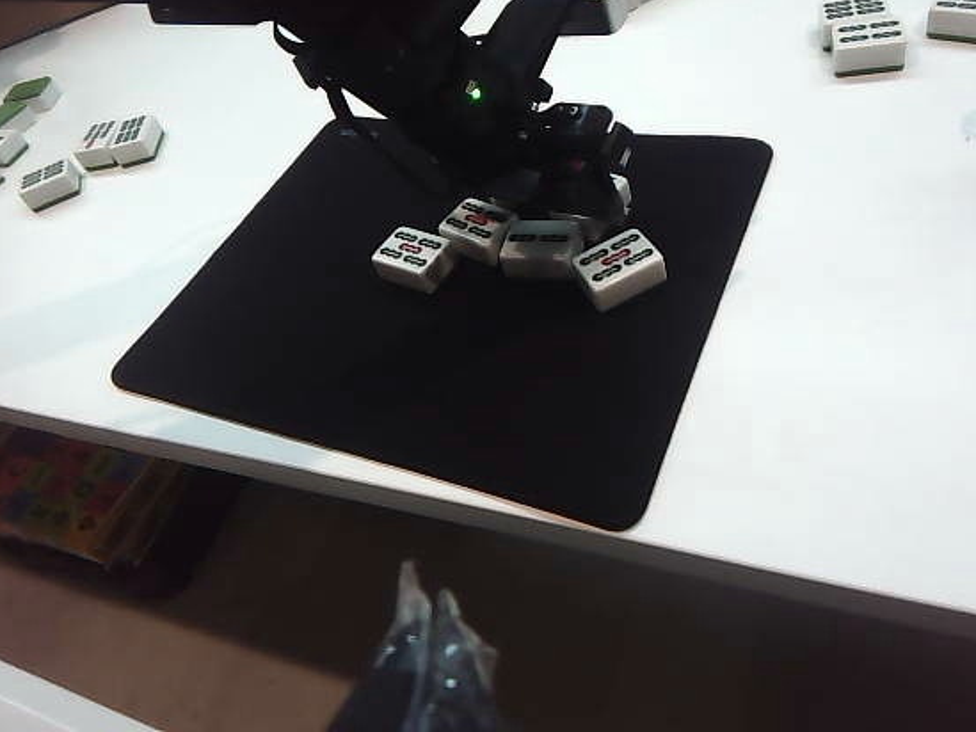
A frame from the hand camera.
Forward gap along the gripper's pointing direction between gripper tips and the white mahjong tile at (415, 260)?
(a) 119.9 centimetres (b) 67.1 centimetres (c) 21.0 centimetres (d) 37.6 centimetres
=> d
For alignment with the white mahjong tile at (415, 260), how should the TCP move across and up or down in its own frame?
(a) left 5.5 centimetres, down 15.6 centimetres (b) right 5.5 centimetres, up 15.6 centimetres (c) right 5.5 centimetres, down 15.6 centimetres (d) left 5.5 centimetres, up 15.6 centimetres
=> a
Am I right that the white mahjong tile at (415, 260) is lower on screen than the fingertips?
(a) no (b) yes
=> a
